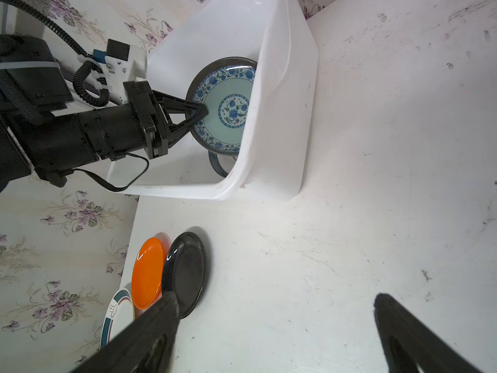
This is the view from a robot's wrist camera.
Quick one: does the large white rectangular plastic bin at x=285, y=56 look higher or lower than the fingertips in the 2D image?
Higher.
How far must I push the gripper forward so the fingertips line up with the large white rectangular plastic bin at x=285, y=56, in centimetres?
21.3 cm.
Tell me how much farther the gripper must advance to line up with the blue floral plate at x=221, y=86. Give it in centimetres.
32.2 cm.
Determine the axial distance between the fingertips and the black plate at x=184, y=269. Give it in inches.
9.9 in.
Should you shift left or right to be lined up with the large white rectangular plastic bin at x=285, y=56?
Right.
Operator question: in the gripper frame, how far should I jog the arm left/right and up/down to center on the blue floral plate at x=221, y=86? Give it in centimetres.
8.8 cm left / 7.0 cm up.
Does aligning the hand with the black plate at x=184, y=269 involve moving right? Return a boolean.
False
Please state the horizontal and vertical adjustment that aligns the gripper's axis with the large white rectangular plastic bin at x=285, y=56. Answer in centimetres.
1.3 cm right / 10.4 cm up.
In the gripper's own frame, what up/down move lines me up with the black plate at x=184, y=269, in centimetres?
25.3 cm down.
